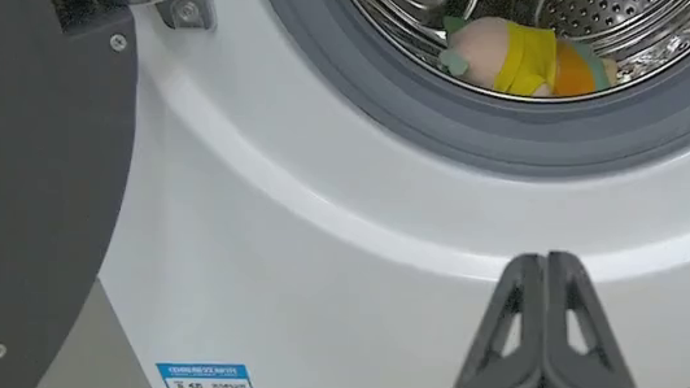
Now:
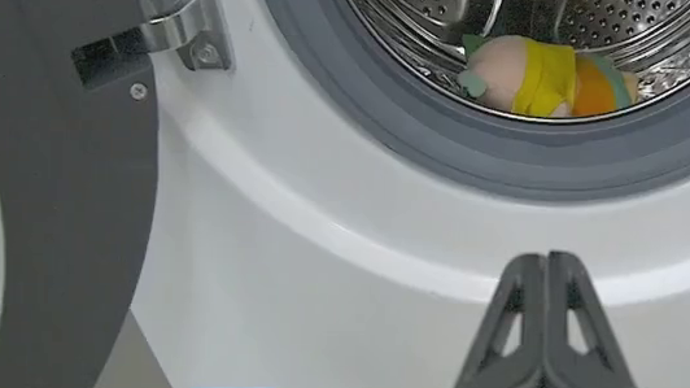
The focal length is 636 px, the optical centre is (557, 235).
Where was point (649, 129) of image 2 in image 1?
[628, 109]
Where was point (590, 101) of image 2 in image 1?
[570, 84]
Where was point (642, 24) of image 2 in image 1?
[622, 15]
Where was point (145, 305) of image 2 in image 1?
[114, 274]
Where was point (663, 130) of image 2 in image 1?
[642, 111]
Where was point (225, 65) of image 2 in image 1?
[205, 25]
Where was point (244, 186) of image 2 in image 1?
[221, 150]
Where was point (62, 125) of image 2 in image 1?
[39, 71]
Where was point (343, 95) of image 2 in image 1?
[325, 60]
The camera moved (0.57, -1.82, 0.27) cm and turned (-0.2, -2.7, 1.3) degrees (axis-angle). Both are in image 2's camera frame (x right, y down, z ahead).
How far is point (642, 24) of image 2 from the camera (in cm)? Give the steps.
Match in image 1: (622, 15)
Lens distortion: small
Without the rotation = (622, 15) rotated by (0.2, 2.7, -1.3) degrees = (647, 9)
Parallax in y = 9 - 24 = -15 px
Pixels from centre = 9 - 235 = -226 px
Depth = (focal length * move down - pixels from centre * move ahead) / parallax = (636 * (-1.82) - (-226) * 0.27) / (-15) = (-1157.52 - (-61.02)) / (-15) = -1096.5 / (-15) = 73.1 cm
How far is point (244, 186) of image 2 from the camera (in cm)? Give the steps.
Match in image 1: (221, 150)
Lens distortion: small
Without the rotation = (221, 150) rotated by (0.2, 2.7, -1.3) degrees = (256, 157)
Parallax in y = 157 - 186 = -29 px
Pixels from centre = 157 - 235 = -78 px
Depth = (focal length * move down - pixels from centre * move ahead) / parallax = (636 * (-1.82) - (-78) * 0.27) / (-29) = (-1157.52 - (-21.06)) / (-29) = -1136.46 / (-29) = 39.2 cm
